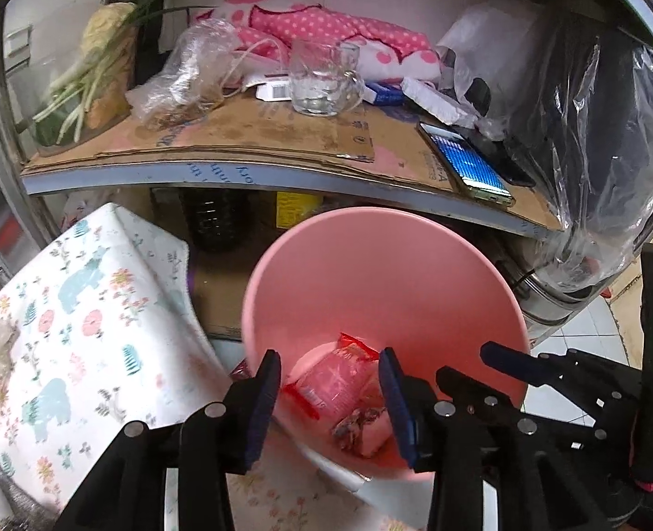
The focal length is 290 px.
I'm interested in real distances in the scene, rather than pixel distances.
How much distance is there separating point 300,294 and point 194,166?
0.593 feet

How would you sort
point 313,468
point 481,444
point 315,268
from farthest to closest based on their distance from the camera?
point 315,268 > point 313,468 > point 481,444

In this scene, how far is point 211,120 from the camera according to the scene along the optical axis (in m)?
0.286

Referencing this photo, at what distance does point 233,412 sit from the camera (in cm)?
7.6

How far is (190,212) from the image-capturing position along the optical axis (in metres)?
0.604

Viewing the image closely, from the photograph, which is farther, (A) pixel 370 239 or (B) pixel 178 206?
(B) pixel 178 206

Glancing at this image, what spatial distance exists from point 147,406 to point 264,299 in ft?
0.365

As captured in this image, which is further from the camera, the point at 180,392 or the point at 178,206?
the point at 178,206

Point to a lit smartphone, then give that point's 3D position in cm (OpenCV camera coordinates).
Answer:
(470,164), at (16.4, -11.8, 28.4)

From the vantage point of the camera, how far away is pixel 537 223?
0.278 meters

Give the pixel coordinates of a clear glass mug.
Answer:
(322, 82)

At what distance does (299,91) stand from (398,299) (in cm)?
27.3

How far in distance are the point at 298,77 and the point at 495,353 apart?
13.13 inches

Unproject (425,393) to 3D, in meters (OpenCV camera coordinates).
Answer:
(0.033, 0.042, 0.083)

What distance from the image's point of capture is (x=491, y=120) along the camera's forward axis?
0.382 m

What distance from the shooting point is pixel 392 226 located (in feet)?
0.863

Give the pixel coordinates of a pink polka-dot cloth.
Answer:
(329, 28)

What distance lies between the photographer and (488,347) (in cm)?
17.2

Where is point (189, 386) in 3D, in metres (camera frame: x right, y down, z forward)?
(-0.082, 0.070, 0.144)

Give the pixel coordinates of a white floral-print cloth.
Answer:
(70, 331)

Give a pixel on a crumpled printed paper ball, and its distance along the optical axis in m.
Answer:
[356, 424], 0.286 m

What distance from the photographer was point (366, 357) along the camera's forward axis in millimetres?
377
